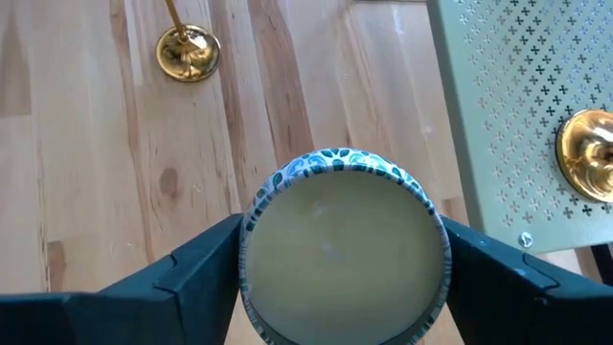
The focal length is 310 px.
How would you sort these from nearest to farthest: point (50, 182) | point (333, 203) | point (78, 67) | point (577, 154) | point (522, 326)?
1. point (522, 326)
2. point (333, 203)
3. point (577, 154)
4. point (50, 182)
5. point (78, 67)

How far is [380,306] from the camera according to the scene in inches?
3.42

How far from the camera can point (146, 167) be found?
0.311 m

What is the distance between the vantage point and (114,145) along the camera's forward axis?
0.309m

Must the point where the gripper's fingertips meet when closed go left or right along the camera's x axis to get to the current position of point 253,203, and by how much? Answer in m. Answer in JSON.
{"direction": "left", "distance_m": 0.027}

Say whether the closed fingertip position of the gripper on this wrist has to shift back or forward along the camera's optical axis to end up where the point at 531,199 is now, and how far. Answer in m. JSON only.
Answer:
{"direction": "forward", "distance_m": 0.096}

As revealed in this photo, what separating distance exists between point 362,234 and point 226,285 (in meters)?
0.040

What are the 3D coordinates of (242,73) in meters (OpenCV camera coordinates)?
(-0.078, -0.112, 0.346)

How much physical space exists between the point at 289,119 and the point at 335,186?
0.271m

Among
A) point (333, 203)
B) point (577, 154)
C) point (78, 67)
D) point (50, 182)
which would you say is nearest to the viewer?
point (333, 203)

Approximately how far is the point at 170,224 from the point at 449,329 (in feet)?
1.030

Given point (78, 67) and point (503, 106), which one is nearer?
point (503, 106)

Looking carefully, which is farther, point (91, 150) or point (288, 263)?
point (91, 150)

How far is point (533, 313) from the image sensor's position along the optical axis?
6.1cm

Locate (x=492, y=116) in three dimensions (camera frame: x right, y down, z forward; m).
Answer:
(0.124, -0.039, 0.212)

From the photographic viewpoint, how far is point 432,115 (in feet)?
1.239

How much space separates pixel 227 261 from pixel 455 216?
0.334 metres

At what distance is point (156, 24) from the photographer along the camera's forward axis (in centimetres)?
33.9

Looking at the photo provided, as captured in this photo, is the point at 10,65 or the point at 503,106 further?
the point at 10,65

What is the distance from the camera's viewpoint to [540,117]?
0.716ft

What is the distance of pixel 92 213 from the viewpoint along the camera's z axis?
29.5 centimetres

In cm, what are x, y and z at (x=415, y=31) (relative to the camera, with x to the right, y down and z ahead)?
(13.2, -18.2, 39.6)

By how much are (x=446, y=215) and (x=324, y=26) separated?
267mm

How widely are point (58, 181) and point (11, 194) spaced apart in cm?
3.9

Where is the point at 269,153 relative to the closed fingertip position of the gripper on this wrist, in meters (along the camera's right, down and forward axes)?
(-0.057, -0.039, 0.226)

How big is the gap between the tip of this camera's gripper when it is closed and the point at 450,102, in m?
0.153

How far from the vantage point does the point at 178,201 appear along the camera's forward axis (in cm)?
31.0
